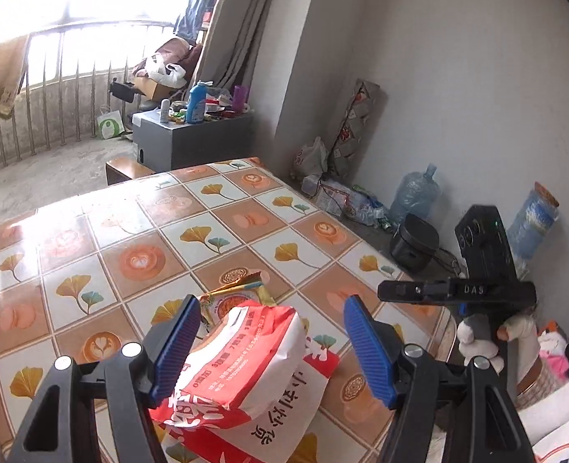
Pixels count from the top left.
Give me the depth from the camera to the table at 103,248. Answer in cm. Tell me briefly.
Roughly 29.1 cm from the viewpoint.
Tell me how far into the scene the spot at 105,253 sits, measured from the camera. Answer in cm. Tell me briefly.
Somewhere near 28.8 cm.
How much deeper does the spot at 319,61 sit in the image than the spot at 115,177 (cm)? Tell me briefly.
Something like 26.5 cm.
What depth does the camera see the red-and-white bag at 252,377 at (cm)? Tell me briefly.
It's 15.2 cm away.
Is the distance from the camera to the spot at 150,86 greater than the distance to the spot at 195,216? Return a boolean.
True
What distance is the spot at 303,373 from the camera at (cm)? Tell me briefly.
About 23.2 cm from the camera.
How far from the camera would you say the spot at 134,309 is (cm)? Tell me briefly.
About 24.4 cm.
